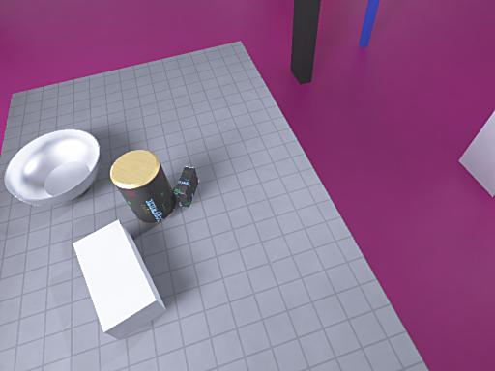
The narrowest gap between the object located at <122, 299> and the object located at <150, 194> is 28mm.
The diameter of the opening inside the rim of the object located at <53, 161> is 158mm.
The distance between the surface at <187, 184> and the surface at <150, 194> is 72mm.
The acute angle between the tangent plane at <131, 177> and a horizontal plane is 0 deg.
